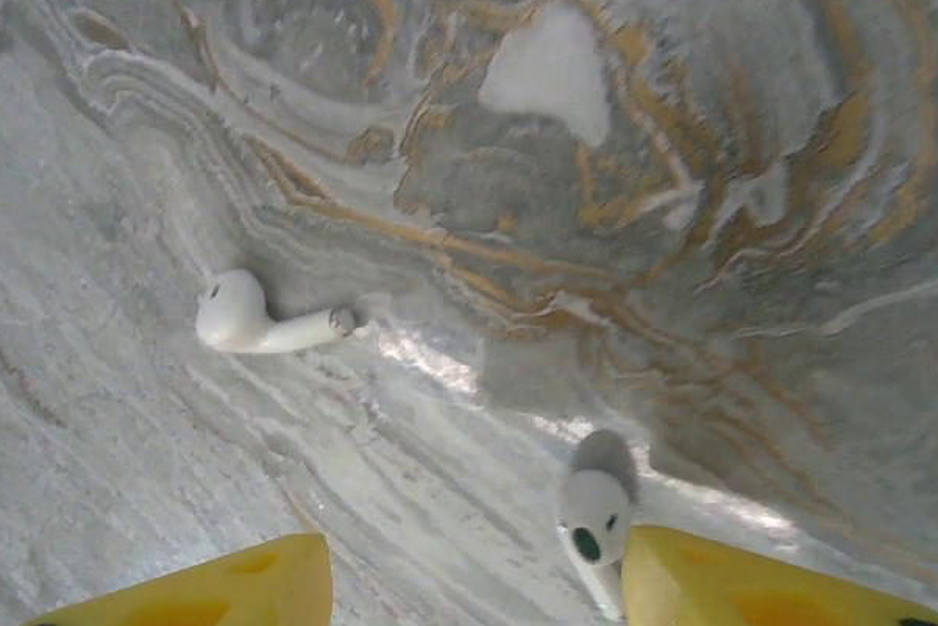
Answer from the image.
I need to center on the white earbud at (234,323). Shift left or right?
left

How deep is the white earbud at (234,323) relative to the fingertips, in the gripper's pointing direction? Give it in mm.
40mm

